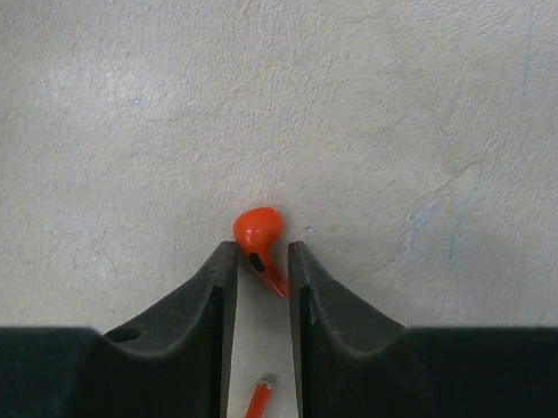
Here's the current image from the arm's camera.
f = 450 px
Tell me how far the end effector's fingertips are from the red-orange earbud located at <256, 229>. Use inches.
0.3 inches
